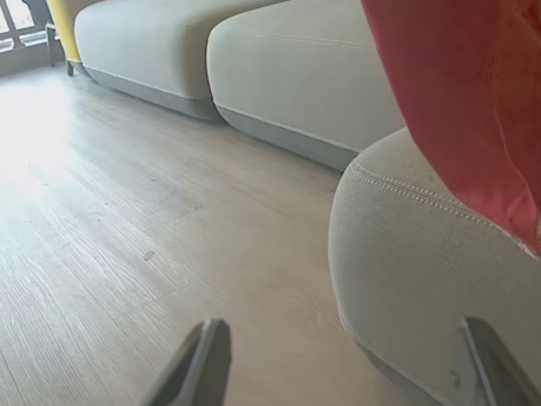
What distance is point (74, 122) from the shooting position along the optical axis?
2.270 meters

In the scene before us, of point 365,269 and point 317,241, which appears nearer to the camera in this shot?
point 365,269

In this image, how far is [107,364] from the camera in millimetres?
949

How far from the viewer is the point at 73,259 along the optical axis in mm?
1295

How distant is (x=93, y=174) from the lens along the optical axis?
5.742ft

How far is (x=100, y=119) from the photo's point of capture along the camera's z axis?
7.374 feet

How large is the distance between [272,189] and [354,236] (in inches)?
31.74

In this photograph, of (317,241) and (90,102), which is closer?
(317,241)

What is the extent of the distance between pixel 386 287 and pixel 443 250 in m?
0.107

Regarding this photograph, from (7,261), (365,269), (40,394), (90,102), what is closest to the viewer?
(365,269)

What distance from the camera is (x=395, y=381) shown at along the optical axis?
71.3cm

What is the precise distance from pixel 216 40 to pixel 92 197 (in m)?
0.540

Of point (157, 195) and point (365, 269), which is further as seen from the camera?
point (157, 195)

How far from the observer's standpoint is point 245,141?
70.64 inches

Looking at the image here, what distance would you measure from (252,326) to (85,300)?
35.6 centimetres

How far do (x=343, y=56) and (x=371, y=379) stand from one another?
71.8 centimetres

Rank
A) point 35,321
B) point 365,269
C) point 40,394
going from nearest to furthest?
point 365,269 → point 40,394 → point 35,321

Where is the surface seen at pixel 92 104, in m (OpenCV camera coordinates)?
(-0.689, -0.378, 2.454)

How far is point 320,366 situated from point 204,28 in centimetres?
126.8

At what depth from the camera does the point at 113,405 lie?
85.5 centimetres

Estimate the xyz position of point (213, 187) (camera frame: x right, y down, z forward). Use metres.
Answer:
(-0.140, -0.037, 1.515)

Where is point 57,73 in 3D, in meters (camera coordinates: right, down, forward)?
(-1.043, -0.629, 3.128)

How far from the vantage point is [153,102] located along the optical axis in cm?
224.8
